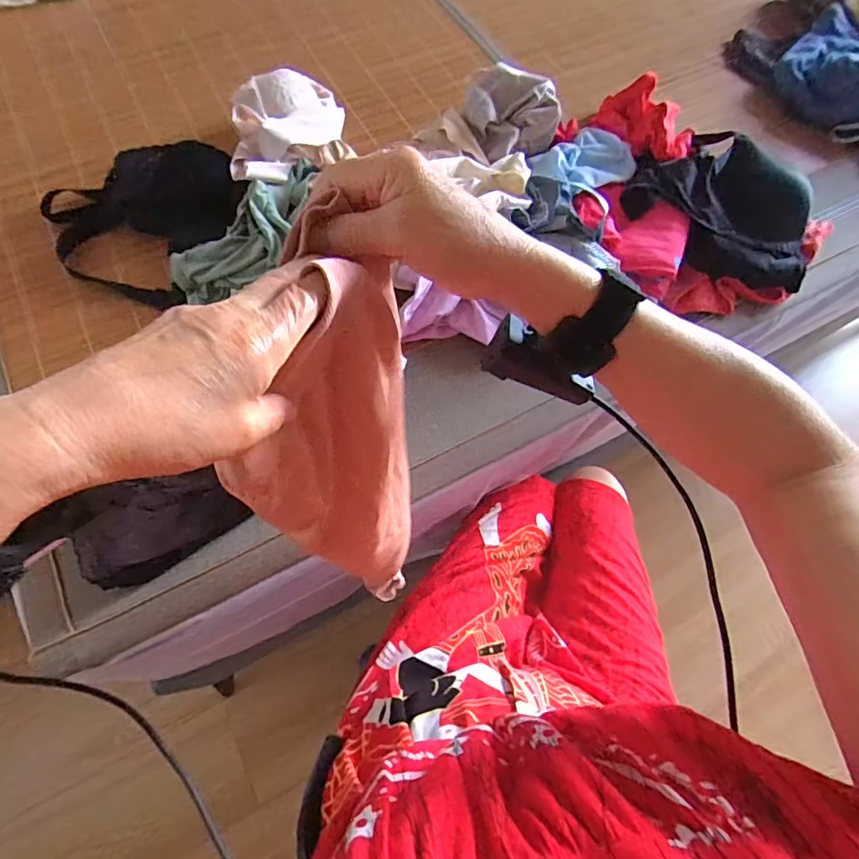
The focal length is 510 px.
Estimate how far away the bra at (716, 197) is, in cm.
68.3
